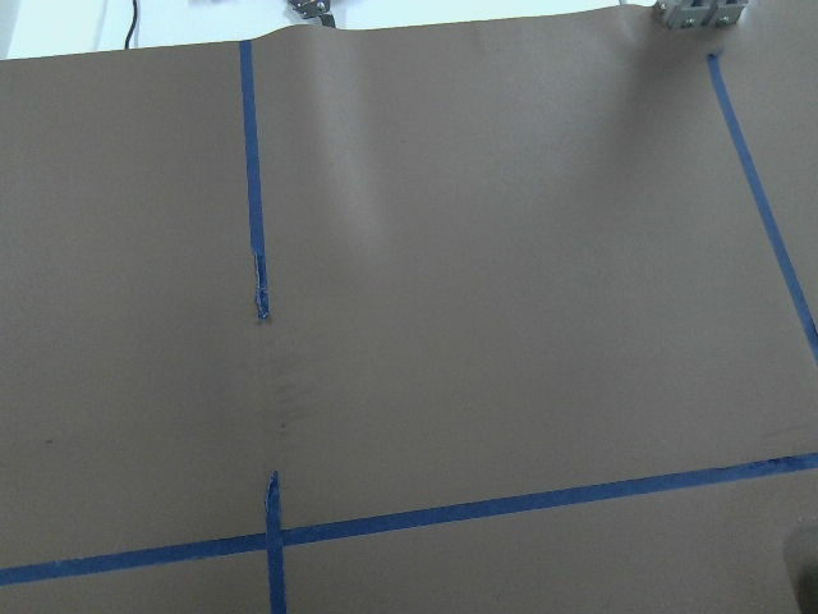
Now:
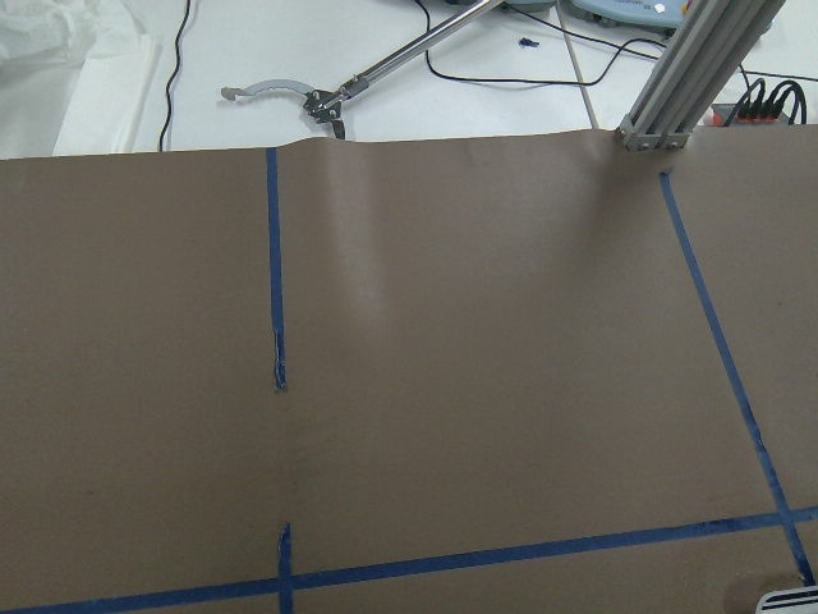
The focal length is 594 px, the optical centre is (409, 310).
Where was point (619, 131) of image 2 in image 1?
[658, 5]
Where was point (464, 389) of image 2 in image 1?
[477, 314]
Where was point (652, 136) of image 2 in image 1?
[699, 9]
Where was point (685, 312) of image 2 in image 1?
[738, 218]
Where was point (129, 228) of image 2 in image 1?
[83, 139]
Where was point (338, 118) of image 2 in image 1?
[327, 12]
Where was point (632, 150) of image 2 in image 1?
[674, 28]
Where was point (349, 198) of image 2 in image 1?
[338, 97]
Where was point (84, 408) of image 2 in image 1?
[39, 347]
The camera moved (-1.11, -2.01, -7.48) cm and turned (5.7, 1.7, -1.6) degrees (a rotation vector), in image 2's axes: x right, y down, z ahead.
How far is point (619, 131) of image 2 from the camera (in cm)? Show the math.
In image 1: (658, 5)
Lens distortion: small
Without the rotation = (658, 5) rotated by (-5.7, -1.7, 1.6) degrees = (634, 86)
Parallax in y = 86 - 131 = -45 px
Pixels from centre = 86 - 310 = -224 px
Depth = (focal length * move down - pixels from centre * move ahead) / parallax = (594 * (-2.01) - (-224) * (-7.48)) / (-45) = (-1193.94 - 1675.52) / (-45) = -2869.46 / (-45) = 63.8 cm
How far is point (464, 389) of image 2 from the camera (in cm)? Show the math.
In image 1: (477, 314)
Lens distortion: small
Without the rotation = (477, 314) rotated by (-5.7, -1.7, 1.6) degrees = (459, 375)
Parallax in y = 375 - 389 = -14 px
Pixels from centre = 375 - 310 = 65 px
Depth = (focal length * move down - pixels from centre * move ahead) / parallax = (594 * (-2.01) - 65 * (-7.48)) / (-14) = (-1193.94 - (-486.2)) / (-14) = -707.74 / (-14) = 50.6 cm
